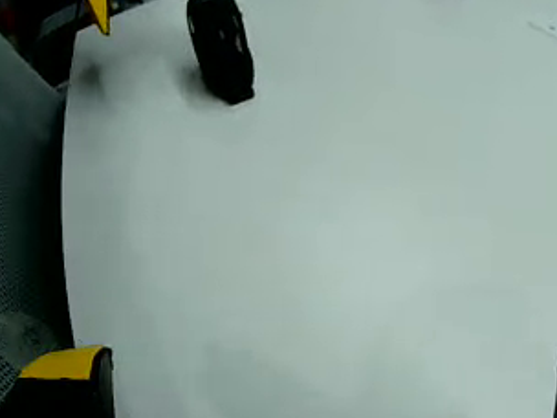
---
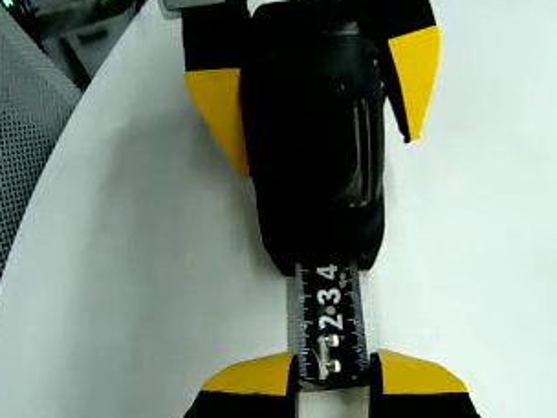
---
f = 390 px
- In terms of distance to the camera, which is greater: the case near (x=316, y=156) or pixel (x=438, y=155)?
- Pixel (x=438, y=155)
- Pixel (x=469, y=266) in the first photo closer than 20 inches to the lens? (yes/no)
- Yes
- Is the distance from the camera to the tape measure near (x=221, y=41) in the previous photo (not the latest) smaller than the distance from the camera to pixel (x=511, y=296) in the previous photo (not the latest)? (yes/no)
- No
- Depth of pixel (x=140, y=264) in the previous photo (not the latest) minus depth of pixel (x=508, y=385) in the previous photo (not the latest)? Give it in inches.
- 3.1 inches
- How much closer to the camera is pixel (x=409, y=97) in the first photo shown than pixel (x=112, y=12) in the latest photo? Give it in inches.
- 38.9 inches
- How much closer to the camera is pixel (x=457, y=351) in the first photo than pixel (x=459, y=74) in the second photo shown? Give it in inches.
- 2.2 inches
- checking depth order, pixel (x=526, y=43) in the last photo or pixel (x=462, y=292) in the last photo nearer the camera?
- Pixel (x=462, y=292) in the last photo
